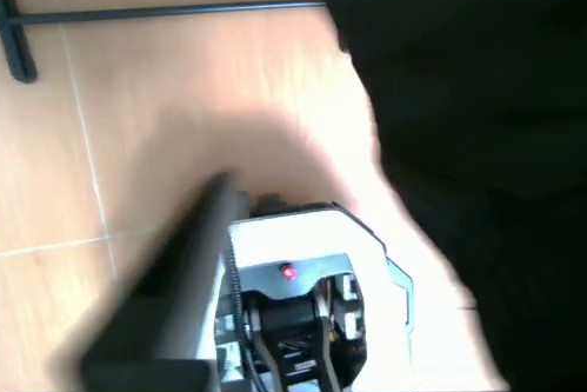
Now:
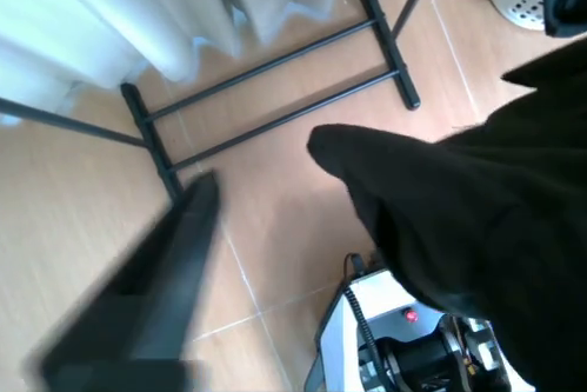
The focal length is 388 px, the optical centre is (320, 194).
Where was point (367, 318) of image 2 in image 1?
[239, 266]
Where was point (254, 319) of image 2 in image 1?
[98, 243]
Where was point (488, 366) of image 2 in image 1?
[350, 336]
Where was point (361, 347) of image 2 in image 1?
[223, 298]
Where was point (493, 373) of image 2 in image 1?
[352, 343]
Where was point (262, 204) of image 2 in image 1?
[142, 106]
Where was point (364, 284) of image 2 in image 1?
[245, 227]
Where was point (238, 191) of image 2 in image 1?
[112, 80]
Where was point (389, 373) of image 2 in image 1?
[248, 329]
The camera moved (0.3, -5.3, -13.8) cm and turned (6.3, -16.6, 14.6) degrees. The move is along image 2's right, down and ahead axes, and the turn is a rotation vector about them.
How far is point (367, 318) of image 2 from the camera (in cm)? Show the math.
Match in image 1: (239, 266)
Lens distortion: small
Without the rotation = (239, 266) rotated by (-6.3, 16.6, -14.6) degrees = (377, 314)
Disparity in x = 377 − 367 = 10 px
Pixels from centre = 377 − 320 = 57 px
Depth = (focal length × move right − pixels from centre × move ahead) ÷ disparity = (388 × 0.3 − 57 × (-13.8)) ÷ 10 = (116.4 − (-786.6)) ÷ 10 = 903 ÷ 10 = 90.3 cm
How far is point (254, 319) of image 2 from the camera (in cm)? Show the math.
Match in image 1: (98, 243)
Lens distortion: small
Without the rotation = (98, 243) rotated by (-6.3, 16.6, -14.6) degrees = (247, 316)
Disparity in x = 247 − 254 = -7 px, too small to triangulate
Depth by eye ≈ 112.8 cm
